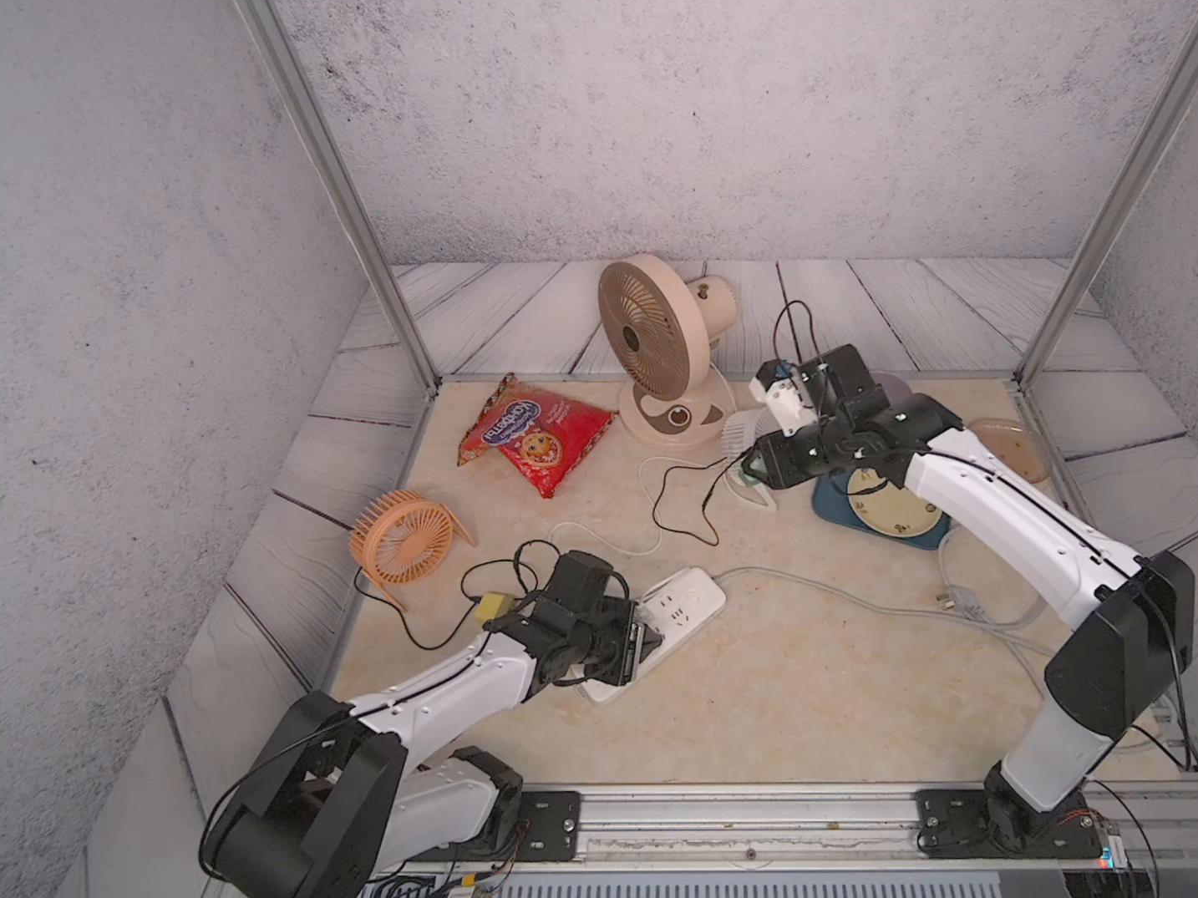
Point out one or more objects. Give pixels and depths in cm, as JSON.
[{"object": "beige desk fan", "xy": [662, 327], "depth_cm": 92.6}, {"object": "small orange fan", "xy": [400, 538], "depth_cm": 89.5}, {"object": "red candy bag", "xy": [545, 434], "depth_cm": 106.3}]
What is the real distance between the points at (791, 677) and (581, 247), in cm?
74.7
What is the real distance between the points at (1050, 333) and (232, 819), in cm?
129.1
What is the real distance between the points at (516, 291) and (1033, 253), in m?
0.895
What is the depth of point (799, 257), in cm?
107.8
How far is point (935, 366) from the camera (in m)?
1.264
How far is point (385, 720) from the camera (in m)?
0.461
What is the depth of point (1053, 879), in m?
0.711
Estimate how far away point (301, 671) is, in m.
0.876
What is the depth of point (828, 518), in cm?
101.2
